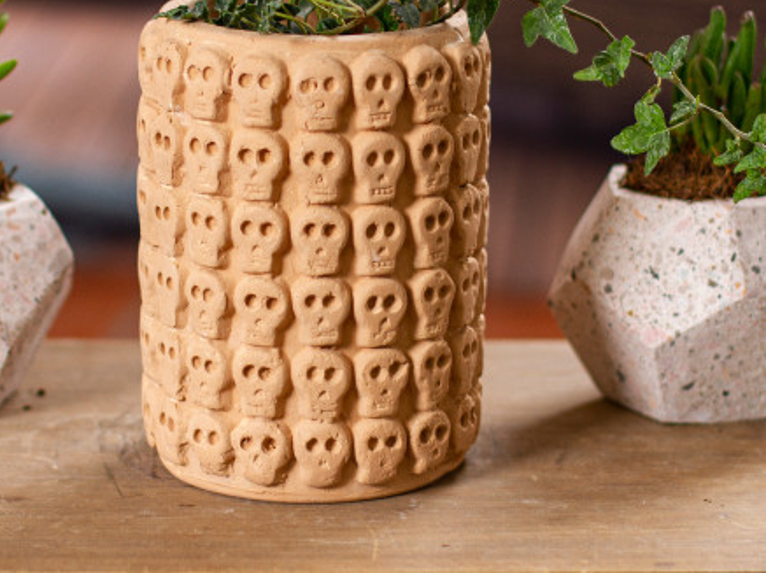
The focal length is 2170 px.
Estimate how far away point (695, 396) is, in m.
0.99
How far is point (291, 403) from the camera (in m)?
0.90
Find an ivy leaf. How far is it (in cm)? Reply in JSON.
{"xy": [551, 14], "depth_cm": 90.0}
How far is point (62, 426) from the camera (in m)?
1.00
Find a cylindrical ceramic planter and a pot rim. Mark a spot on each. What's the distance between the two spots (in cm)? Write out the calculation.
Cylindrical ceramic planter: pixel (311, 258), depth: about 88.5 cm
Pot rim: pixel (316, 39), depth: about 87.8 cm
Difference in the image plane: about 8.9 cm
Depth difference = 88.5 - 87.8 = 0.7 cm
Straight-line distance = sqrt(difference in the image plane^2 + depth difference^2) = sqrt(8.9^2 + 0.7^2) = 8.9 cm
